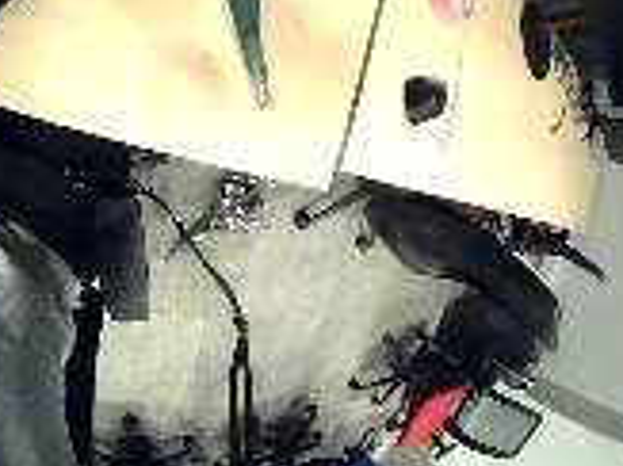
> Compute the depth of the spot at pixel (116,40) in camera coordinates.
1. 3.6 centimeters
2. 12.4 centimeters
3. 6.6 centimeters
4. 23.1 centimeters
4. 23.1 centimeters
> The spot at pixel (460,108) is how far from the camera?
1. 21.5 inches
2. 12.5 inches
1. 21.5 inches
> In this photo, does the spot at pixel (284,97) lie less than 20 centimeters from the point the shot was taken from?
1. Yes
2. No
2. No
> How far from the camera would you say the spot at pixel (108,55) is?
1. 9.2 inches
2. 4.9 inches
1. 9.2 inches
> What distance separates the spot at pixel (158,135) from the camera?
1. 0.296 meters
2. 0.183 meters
1. 0.296 meters
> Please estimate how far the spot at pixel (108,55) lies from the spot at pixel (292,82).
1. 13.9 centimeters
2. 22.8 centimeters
2. 22.8 centimeters
